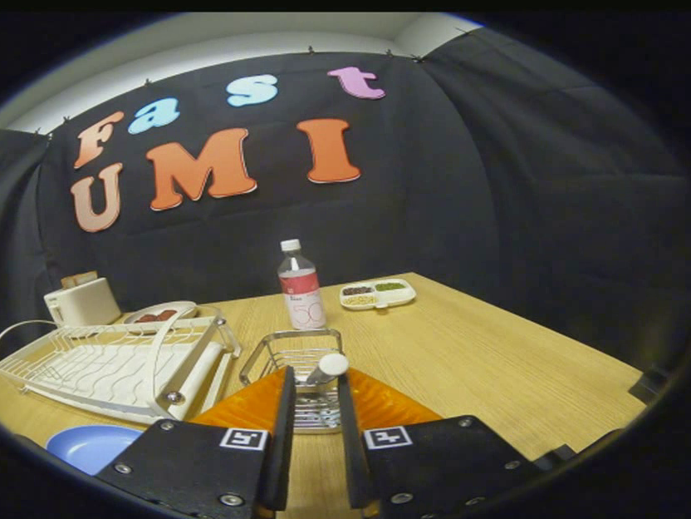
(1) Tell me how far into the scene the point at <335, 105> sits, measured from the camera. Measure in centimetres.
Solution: 70.0
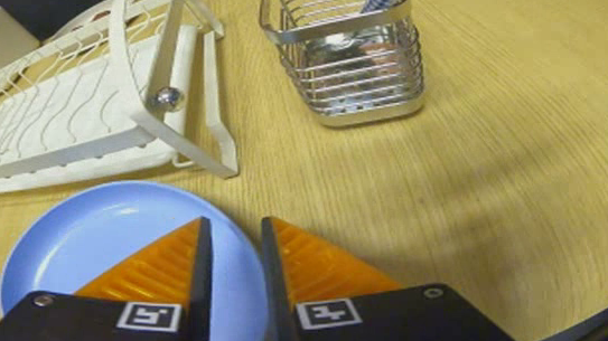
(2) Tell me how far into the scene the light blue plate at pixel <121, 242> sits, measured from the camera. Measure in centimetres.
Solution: 23.1
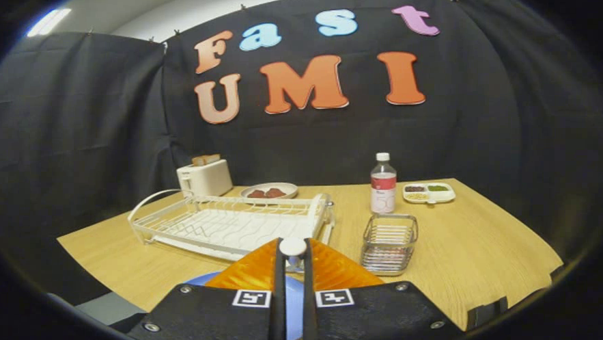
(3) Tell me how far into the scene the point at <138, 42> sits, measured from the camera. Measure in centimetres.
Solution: 79.6
